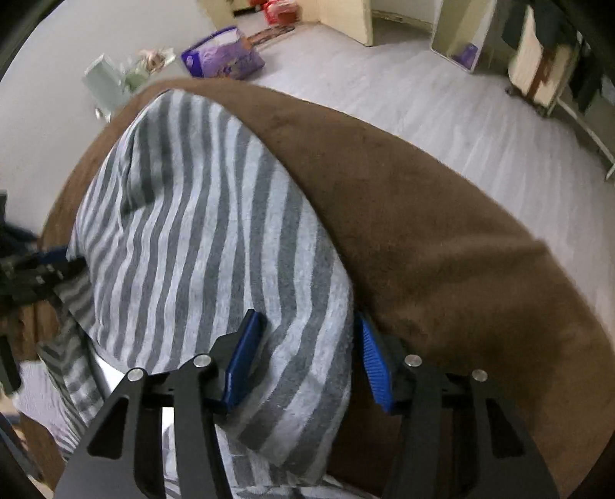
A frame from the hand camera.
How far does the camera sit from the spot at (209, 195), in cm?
13.8 cm
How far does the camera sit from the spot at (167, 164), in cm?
14.5 cm
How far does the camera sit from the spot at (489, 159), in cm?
59.0 cm
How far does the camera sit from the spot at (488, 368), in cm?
8.5 cm
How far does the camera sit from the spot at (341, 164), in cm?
13.5 cm
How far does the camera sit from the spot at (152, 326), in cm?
12.3 cm
